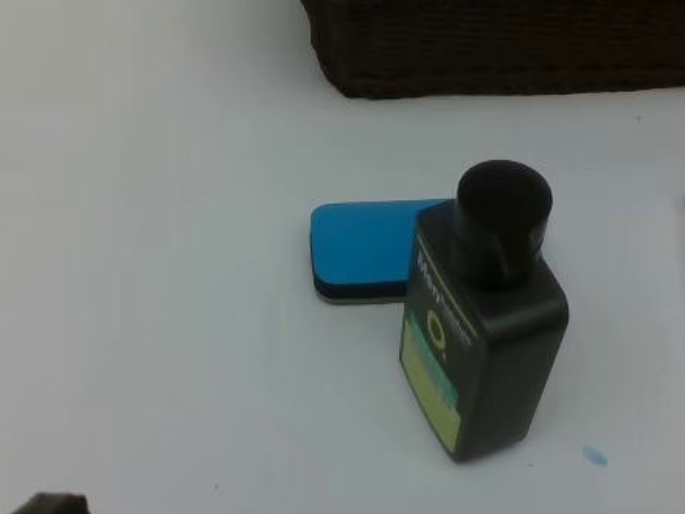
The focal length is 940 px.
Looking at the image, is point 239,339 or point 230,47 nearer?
point 239,339

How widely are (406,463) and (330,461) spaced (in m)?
0.032

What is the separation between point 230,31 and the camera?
0.558 metres

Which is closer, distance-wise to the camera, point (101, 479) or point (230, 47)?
point (101, 479)

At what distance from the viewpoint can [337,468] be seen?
394 mm

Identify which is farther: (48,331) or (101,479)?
(48,331)

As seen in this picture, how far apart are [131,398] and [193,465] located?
43 millimetres

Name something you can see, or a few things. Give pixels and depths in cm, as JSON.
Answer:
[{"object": "blue flat eraser", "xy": [359, 244], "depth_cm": 44.6}, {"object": "dark green pump bottle", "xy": [483, 333], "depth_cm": 32.1}]

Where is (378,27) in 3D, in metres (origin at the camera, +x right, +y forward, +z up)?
(0.018, 0.473, 0.114)

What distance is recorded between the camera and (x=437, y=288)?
343 mm

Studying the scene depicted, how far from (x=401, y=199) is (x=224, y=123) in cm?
10.6

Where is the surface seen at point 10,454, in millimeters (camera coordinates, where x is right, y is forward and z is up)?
(-137, 393, -82)

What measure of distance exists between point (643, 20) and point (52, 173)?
1.024 feet

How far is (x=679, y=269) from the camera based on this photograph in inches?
18.35

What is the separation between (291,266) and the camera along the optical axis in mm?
458

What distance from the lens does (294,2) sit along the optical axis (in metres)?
0.576

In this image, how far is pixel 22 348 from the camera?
42.4 cm

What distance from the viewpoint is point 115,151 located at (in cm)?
49.8
